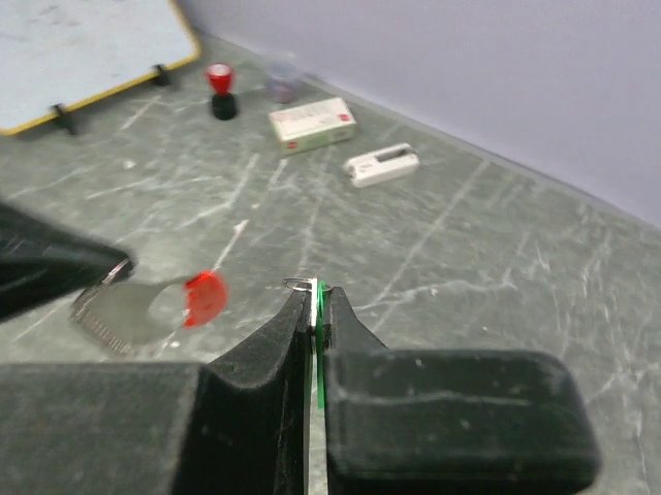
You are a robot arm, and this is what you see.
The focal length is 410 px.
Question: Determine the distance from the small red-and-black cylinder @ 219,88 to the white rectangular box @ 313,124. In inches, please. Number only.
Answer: 5.4

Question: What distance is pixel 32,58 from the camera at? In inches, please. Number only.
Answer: 20.4

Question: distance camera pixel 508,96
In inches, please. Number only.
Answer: 22.4

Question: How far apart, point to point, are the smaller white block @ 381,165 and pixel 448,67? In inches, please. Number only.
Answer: 6.7

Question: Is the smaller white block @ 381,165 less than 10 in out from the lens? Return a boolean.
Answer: False

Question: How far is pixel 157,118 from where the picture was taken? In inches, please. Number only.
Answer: 23.0

